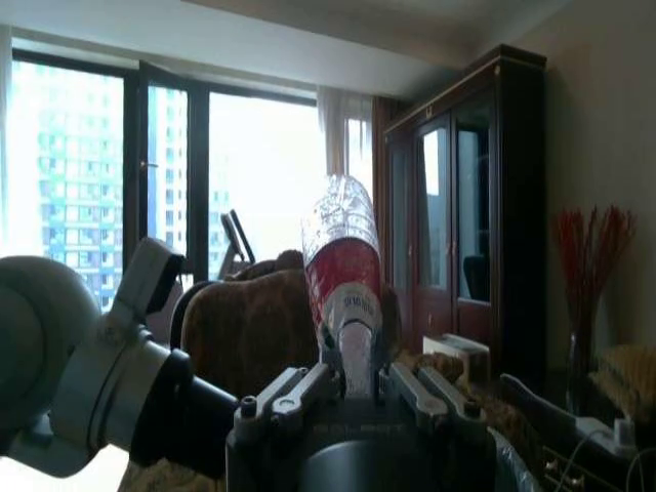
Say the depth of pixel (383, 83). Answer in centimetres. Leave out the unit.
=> 341.0
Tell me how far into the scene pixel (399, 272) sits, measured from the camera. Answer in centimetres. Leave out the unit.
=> 354.2
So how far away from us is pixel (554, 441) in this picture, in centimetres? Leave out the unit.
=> 145.6
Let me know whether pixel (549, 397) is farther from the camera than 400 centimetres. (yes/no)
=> No.
